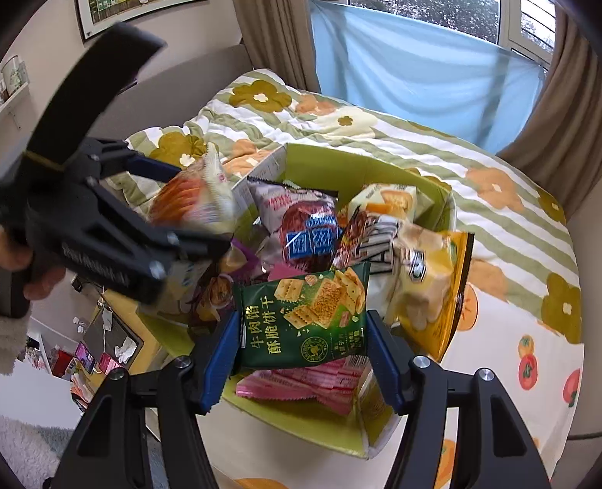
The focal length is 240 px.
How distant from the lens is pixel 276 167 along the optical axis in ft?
1.10

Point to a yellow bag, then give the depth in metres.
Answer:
(434, 277), 0.140 metres

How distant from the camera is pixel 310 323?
0.356 feet

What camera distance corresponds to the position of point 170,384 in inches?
2.29

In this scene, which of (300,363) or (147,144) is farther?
(147,144)

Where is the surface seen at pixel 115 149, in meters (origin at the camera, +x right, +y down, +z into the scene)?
(-0.146, -0.077, 0.133)

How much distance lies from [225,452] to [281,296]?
0.833 ft

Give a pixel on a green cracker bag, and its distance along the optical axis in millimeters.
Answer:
[303, 320], 109 millimeters

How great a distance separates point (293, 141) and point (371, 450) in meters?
1.00

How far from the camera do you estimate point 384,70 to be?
3.447 ft

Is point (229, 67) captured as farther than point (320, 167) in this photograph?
Yes

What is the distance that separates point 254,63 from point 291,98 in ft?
1.60

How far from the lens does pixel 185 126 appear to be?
2.843ft

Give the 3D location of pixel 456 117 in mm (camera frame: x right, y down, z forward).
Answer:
(900, -752, 1013)

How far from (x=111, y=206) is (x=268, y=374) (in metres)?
0.15

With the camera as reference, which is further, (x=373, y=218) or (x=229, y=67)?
(x=229, y=67)

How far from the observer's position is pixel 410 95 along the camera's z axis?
3.553 ft

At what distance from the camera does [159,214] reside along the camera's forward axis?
120 millimetres

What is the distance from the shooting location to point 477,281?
0.50 m
